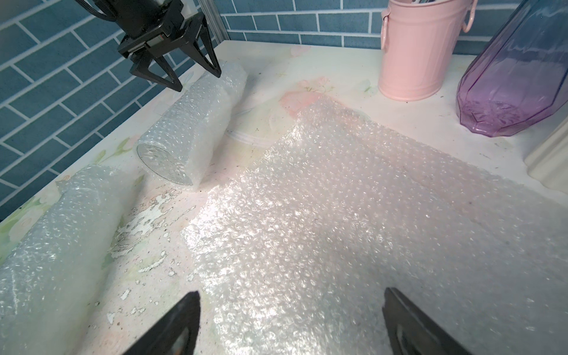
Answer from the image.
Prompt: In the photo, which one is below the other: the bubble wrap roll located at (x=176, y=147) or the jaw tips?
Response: In the photo, the jaw tips are below the bubble wrap roll located at (x=176, y=147).

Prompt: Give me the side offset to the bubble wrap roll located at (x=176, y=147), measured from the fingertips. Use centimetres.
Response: Around 14.9 cm to the left.

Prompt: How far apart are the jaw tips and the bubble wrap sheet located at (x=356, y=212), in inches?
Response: I estimate 6.3 in.

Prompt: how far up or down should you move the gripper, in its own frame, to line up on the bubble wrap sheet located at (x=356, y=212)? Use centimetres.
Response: You'd move 4.4 cm down.

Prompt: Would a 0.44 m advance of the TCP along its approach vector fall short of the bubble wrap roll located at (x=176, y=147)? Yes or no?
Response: No

